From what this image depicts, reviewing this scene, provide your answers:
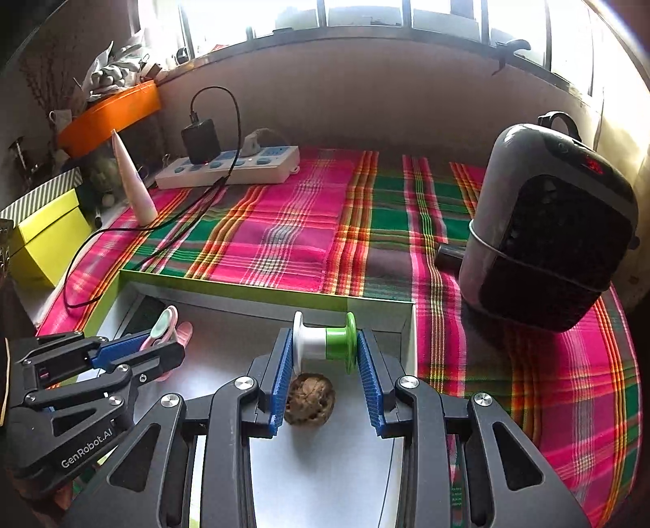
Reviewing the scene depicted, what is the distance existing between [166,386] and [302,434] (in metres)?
0.100

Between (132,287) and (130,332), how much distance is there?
0.043 m

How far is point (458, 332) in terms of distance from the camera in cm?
15.0

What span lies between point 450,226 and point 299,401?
0.690 ft

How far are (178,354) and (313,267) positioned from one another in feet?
0.395

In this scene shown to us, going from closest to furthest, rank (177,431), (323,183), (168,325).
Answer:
(177,431) < (168,325) < (323,183)

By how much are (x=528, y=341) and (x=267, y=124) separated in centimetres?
49.5

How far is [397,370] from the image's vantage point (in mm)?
86

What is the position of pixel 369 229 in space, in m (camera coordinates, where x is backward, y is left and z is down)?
(-0.229, -0.043, -0.040)

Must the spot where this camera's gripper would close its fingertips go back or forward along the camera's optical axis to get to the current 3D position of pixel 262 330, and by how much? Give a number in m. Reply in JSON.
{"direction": "forward", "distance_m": 0.034}

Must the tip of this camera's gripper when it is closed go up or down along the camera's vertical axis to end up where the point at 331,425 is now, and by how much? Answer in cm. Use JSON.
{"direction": "down", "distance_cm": 4.8}

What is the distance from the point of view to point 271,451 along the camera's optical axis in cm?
11.1

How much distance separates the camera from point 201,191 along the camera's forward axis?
320 millimetres

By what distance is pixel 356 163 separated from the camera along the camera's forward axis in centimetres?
32.8

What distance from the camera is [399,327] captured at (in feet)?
0.475

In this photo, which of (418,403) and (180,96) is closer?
(418,403)

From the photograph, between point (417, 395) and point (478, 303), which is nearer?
point (417, 395)

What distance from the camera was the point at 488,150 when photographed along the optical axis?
333 millimetres

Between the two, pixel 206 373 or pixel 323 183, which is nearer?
pixel 206 373

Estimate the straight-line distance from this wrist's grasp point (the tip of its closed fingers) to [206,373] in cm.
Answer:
8.5

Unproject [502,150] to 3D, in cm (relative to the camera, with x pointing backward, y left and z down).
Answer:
(-9.2, -9.1, -6.2)

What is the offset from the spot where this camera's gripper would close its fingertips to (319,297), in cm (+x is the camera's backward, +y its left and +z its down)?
(-1.1, 0.3, -2.2)

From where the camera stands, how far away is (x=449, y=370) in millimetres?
134

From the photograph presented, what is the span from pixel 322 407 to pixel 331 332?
0.126 feet

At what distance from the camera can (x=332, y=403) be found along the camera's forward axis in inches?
4.53

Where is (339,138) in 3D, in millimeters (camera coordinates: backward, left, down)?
(-397, -28, -236)

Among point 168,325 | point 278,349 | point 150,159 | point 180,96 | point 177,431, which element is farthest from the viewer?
point 150,159
